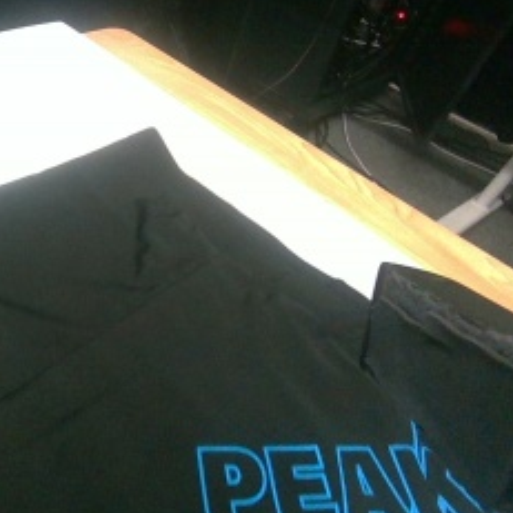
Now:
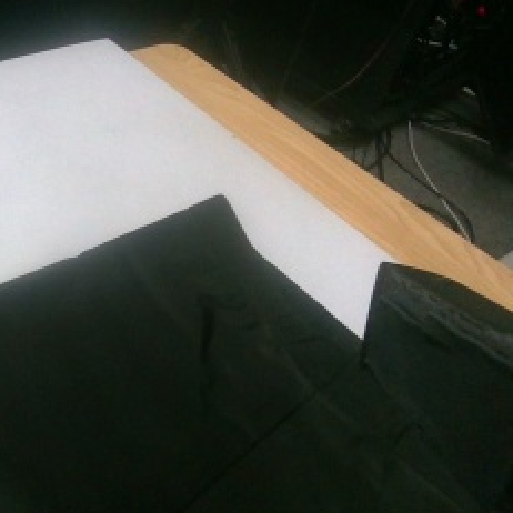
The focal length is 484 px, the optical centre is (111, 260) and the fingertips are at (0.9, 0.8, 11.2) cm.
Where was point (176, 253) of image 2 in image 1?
[118, 169]
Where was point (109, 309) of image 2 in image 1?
[66, 206]
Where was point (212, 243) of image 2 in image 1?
[145, 162]
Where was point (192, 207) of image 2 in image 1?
[129, 136]
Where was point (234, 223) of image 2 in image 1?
[163, 148]
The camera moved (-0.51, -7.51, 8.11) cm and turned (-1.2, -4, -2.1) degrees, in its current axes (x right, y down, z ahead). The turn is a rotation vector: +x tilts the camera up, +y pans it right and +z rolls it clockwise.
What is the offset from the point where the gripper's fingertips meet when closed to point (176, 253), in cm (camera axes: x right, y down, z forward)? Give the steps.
Same point in image 1: (118, 169)
Lens distortion: small
Without the rotation = (118, 169) rotated by (1.2, 4, 2.1) degrees = (156, 159)
Parallax in y = 159 - 253 = -94 px
Pixels from centre = 159 - 260 = -101 px
Depth = (focal length · move down - pixels from centre · move ahead) / parallax = (484 · (-7.51) - (-101) · 8.11) / (-94) = (-3634.84 - (-819.11)) / (-94) = -2815.73 / (-94) = 30.0 cm
Right of the camera = (x - centre x) · depth / focal length = (176 - 111) · 30.0 / 484 = 4.0 cm
Down from the camera = (y - centre y) · depth / focal length = (253 - 260) · 30.0 / 484 = -0.4 cm
Offset = (right, down, depth) - fingertips = (4.0, -0.4, 30.0) - (0.9, 0.8, 11.2) = (3.1, -1.2, 18.8) cm
Would the fingertips close on that exact spot? no
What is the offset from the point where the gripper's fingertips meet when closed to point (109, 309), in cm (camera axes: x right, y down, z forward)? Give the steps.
Same point in image 1: (66, 206)
Lens distortion: small
Without the rotation = (66, 206) rotated by (1.2, 4, 2.1) degrees = (102, 195)
Parallax in y = 195 - 309 = -114 px
Pixels from centre = 195 - 260 = -65 px
Depth = (focal length · move down - pixels from centre · move ahead) / parallax = (484 · (-7.51) - (-65) · 8.11) / (-114) = (-3634.84 - (-527.15)) / (-114) = -3107.69 / (-114) = 27.3 cm
Right of the camera = (x - centre x) · depth / focal length = (109 - 111) · 27.3 / 484 = -0.1 cm
Down from the camera = (y - centre y) · depth / focal length = (309 - 260) · 27.3 / 484 = 2.8 cm
Offset = (right, down, depth) - fingertips = (-0.1, 2.8, 27.3) - (0.9, 0.8, 11.2) = (-1.0, 2.0, 16.1) cm
Would the fingertips close on that exact spot? no
